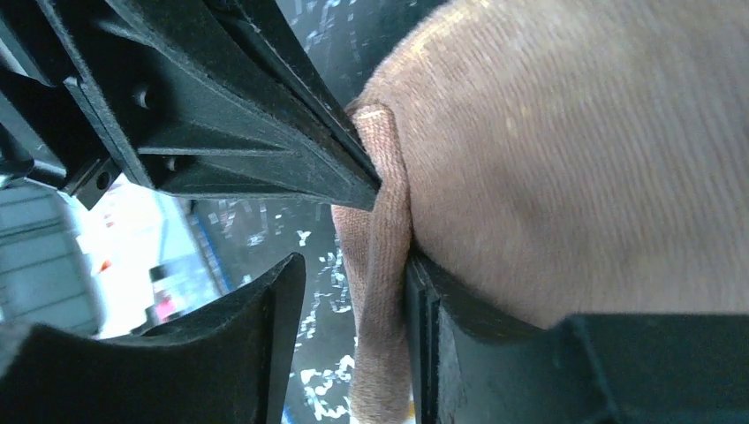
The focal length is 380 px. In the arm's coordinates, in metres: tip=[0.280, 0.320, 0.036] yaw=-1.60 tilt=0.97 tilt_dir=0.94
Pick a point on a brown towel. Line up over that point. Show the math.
Brown towel: pixel (549, 115)
Where the gripper would land: (358, 258)
Offset right in the image ≈ 0.063 m
Offset up in the image ≈ 0.061 m
Image right, in the arm's axes = (cos(yaw), sin(yaw)) = (cos(-1.60), sin(-1.60)) = (-0.029, -1.000)
Image up, in the arm's axes = (-sin(yaw), cos(yaw)) = (1.000, -0.029)
Move = offset right × image right + offset up × image up = 0.063 × (-0.029, -1.000) + 0.061 × (1.000, -0.029) = (0.059, -0.065) m
Goal = tip + move = (0.280, 0.320) + (0.059, -0.065) = (0.339, 0.255) m
Distance to move = √(0.059² + (-0.065)²) = 0.088 m
Lined up to begin with (within 0.02 m)? 0.088 ≥ 0.02, so no
